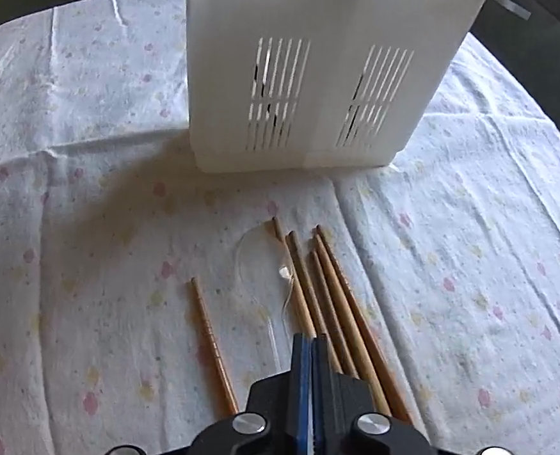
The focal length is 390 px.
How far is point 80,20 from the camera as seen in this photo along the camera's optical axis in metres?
0.329

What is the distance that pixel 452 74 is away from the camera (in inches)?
13.91

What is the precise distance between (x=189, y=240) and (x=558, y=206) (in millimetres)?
291

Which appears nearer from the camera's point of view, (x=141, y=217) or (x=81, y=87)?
(x=141, y=217)

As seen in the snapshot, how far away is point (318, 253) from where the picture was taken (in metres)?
0.215

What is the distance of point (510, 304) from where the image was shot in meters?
0.216

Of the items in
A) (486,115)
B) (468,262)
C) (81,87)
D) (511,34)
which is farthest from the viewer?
(511,34)

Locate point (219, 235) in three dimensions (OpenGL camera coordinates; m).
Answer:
(-0.033, -0.004, -0.214)

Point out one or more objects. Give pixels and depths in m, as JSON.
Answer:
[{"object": "upright white caddy", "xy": [324, 42], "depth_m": 0.165}]

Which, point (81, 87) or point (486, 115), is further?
point (486, 115)

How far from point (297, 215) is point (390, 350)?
92 millimetres

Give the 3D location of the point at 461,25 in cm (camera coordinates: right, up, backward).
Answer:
(8.7, 10.2, -16.2)

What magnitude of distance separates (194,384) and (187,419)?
0.017 metres

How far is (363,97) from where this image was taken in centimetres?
20.0

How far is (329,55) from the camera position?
6.78 inches

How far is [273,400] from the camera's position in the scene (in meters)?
0.087

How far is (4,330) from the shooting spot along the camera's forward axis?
166 millimetres

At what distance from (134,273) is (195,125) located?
0.274 feet
